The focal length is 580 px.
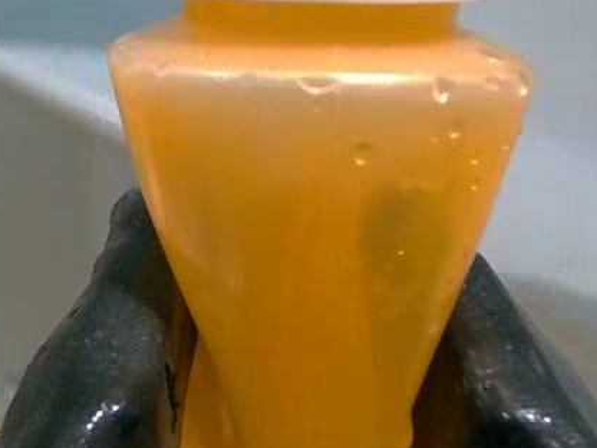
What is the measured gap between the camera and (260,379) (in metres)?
0.065

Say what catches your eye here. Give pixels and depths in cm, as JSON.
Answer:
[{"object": "squeeze bottle", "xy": [320, 276], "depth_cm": 5.8}]

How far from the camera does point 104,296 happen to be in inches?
2.36

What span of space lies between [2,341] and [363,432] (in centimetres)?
29.6

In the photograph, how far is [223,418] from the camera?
7.1 centimetres

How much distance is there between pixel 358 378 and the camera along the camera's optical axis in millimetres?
64

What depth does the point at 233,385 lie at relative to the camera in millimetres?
67

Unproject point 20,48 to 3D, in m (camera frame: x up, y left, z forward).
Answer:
(0.062, 0.098, 0.191)

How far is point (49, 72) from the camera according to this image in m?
0.184

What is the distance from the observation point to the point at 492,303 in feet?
0.219

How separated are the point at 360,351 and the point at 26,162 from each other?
222mm

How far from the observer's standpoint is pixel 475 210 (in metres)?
0.061

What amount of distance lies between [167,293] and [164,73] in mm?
24

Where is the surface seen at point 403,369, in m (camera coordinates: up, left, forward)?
(-0.016, -0.011, 0.065)
